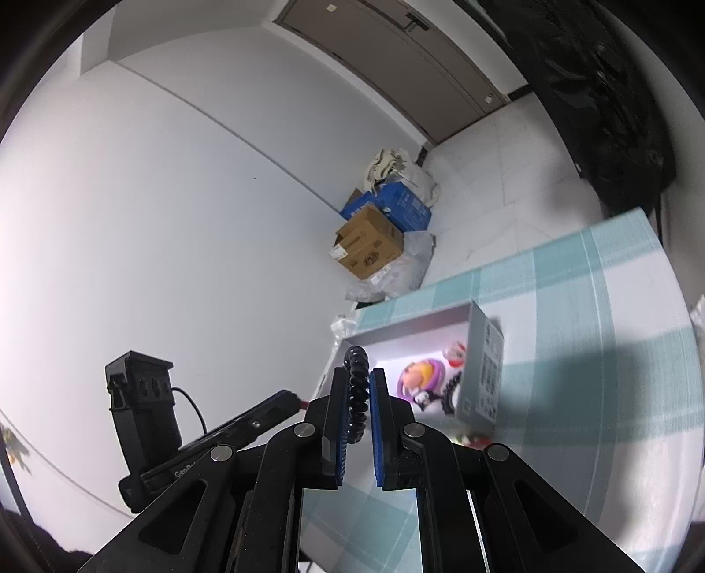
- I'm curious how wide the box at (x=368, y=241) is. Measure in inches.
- 11.4 inches
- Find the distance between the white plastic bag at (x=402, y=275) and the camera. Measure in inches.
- 43.4 inches
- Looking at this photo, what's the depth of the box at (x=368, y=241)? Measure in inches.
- 44.8 inches
